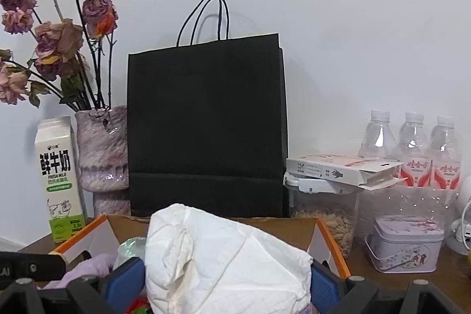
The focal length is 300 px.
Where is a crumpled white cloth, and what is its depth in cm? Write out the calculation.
Position in the image: (226, 275)
Opposite edges: (145, 271), (311, 279)
Size in pixels = √((311 − 145)² + (279 − 271)²) = 166 px
True size ≈ 7.2 cm
Depth = focal length × true size ÷ size in pixels = 300 × 7.2 ÷ 166 = 13.0 cm
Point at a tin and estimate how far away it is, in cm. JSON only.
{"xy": [406, 243], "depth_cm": 34.9}
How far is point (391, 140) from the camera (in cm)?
42.0
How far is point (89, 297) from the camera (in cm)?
7.6
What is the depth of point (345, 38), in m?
0.42
